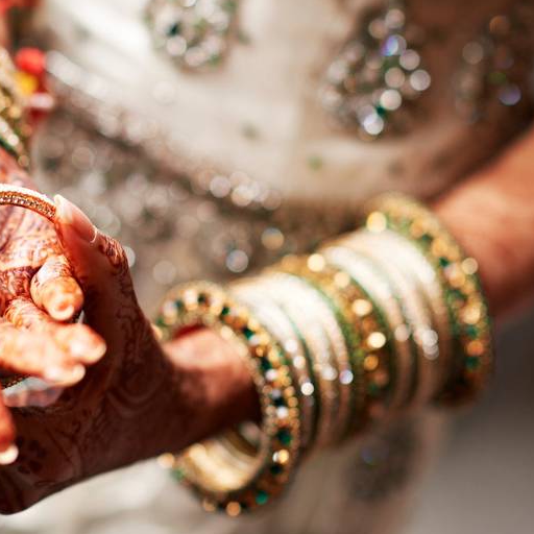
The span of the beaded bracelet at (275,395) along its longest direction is 0.075 meters.
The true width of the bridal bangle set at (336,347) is 0.066 meters.
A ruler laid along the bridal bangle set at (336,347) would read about 0.125 meters.
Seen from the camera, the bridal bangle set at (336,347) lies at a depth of 0.457 meters.
